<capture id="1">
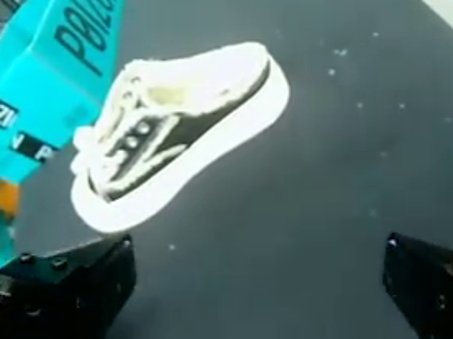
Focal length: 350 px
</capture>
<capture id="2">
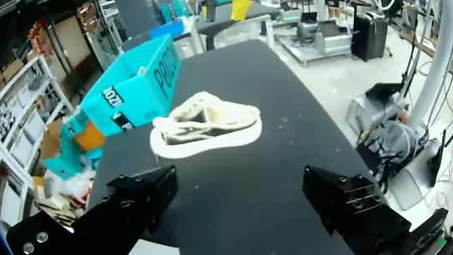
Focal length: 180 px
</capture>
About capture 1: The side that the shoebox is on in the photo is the left.
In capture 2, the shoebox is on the left.
